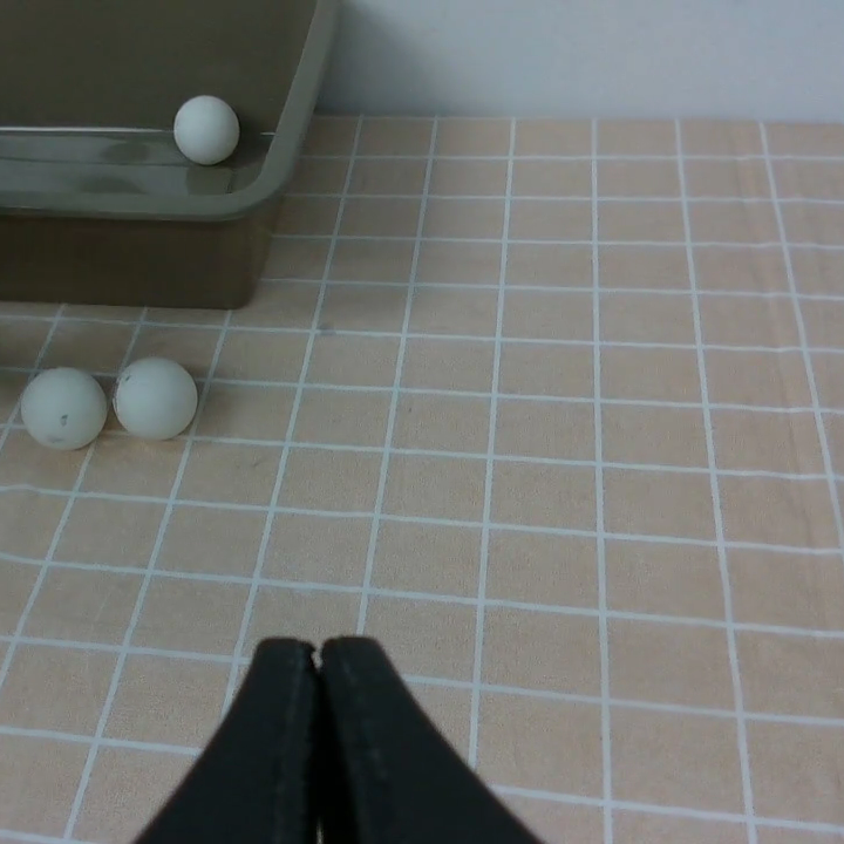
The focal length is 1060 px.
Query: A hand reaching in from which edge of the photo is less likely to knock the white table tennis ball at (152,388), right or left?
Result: Right
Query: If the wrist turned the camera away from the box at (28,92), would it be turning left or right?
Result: Right
